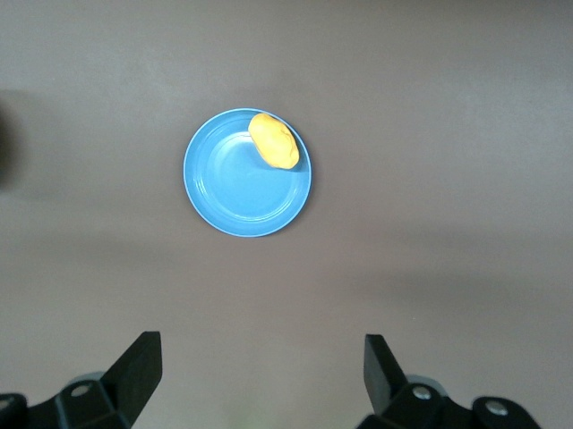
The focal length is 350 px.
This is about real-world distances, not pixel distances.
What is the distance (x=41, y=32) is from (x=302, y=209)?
49.2 centimetres

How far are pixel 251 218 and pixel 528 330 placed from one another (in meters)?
0.51

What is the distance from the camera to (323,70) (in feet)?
1.72

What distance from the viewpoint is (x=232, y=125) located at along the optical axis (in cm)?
53.9

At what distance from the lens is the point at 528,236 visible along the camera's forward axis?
0.56m

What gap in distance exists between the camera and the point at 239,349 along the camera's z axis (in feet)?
2.05

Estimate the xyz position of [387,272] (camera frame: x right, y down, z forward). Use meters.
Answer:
(0.165, 0.095, 0.580)

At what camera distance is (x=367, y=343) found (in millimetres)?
139

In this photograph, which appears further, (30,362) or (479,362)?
(30,362)

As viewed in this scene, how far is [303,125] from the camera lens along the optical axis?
541mm

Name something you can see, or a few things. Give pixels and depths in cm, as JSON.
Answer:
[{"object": "plate", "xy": [223, 187], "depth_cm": 56.2}]

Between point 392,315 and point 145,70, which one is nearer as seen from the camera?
point 145,70

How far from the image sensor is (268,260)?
23.13 inches

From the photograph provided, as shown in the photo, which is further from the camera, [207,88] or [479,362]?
[479,362]

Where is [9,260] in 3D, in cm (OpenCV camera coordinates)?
(-49.9, 8.0, 61.3)

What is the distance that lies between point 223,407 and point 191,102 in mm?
552

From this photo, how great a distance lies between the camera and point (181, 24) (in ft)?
1.71

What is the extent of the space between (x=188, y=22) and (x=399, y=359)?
656 millimetres
